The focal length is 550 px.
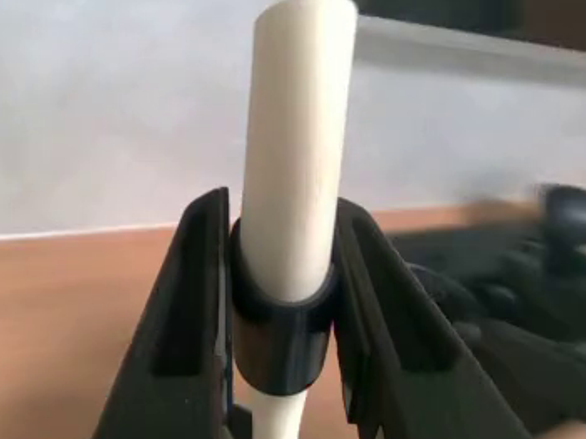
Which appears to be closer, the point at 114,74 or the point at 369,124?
the point at 114,74

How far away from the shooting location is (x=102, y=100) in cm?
68.8

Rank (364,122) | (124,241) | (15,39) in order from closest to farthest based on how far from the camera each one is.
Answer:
(15,39) < (124,241) < (364,122)

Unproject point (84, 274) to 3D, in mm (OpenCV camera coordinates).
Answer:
(-282, 74, 702)

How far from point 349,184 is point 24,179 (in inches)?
23.38

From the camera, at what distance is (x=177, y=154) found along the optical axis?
811mm

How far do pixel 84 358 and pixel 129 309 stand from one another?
10.0cm

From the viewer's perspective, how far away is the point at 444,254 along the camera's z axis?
3.538 feet

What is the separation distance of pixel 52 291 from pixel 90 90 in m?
0.260

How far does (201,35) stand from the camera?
0.700 m

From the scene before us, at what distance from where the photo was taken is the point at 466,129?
1.061m

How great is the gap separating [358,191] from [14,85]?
660mm

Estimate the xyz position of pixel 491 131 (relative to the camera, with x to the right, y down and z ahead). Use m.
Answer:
(0.378, -0.170, 1.093)

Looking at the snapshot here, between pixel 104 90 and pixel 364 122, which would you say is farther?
pixel 364 122

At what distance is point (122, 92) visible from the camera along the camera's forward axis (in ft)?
2.279

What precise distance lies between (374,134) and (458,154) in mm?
225

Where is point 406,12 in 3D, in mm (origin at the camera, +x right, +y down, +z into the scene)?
(146, -272, 738)

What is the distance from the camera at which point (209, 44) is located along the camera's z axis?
716 millimetres

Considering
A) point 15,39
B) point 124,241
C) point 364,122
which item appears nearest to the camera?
point 15,39

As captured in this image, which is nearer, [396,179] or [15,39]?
[15,39]

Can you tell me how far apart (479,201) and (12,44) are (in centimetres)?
103.7

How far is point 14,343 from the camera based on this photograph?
1.899ft

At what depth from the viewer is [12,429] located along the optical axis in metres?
0.502
